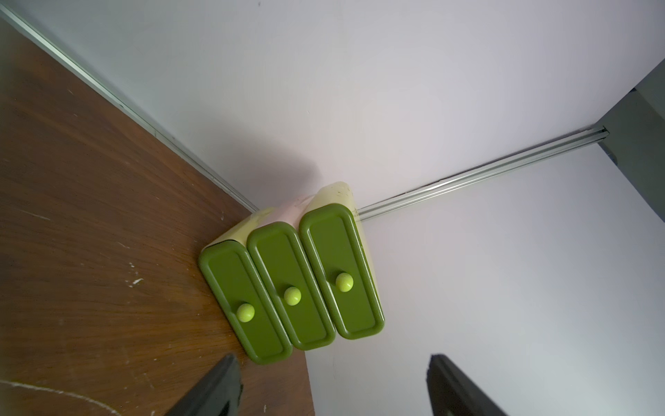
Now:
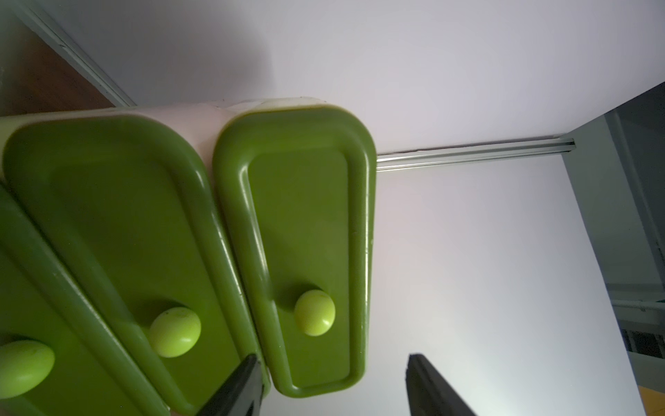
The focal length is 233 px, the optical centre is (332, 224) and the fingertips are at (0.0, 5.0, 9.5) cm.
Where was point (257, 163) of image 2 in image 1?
[312, 227]
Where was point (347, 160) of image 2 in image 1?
[342, 218]
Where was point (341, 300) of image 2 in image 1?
[355, 275]
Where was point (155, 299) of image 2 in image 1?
[284, 284]
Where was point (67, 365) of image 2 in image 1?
[257, 313]
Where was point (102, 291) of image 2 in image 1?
[268, 283]
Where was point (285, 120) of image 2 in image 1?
[318, 211]
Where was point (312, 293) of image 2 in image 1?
[342, 274]
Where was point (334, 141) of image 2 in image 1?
[335, 213]
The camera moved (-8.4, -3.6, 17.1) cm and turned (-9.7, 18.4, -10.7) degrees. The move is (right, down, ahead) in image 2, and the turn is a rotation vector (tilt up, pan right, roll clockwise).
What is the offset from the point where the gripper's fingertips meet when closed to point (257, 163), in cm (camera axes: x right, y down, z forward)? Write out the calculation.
Same point in image 1: (312, 227)
Lens distortion: small, but non-square pixels can throw off triangulation
Depth ≈ 10.1 cm
Right of the camera ≈ -3.2 cm
Down from the camera ≈ -2.5 cm
From the fingertips = (right, down, depth) - fingertips = (-3.2, -2.5, 10.1) - (0.0, 5.0, 9.5) = (-3.2, -7.5, 0.6) cm
Would the fingertips close on that exact spot? no
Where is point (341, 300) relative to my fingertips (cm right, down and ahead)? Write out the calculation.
Same point in image 1: (355, 275)
Lens distortion: small
Without the rotation = (355, 275) rotated by (9.7, -18.4, 10.7) degrees = (273, 232)
Shift in x = 273 - 341 = -68 px
Pixels from centre = 273 - 332 = -59 px
Depth = (focal length × move right - pixels from centre × move ahead) / shift = (233 × (-8.4) - (-59) × 17.1) / (-68) = (-1957.2 - (-1008.9)) / (-68) = -948.3 / (-68) = 13.9 cm
Right of the camera ≈ 0.5 cm
Down from the camera ≈ 4.2 cm
From the fingertips = (right, down, depth) - fingertips = (0.5, 4.2, 13.9) - (0.0, 5.0, 9.5) = (0.5, -0.8, 4.4) cm
Would the fingertips close on that exact spot? no
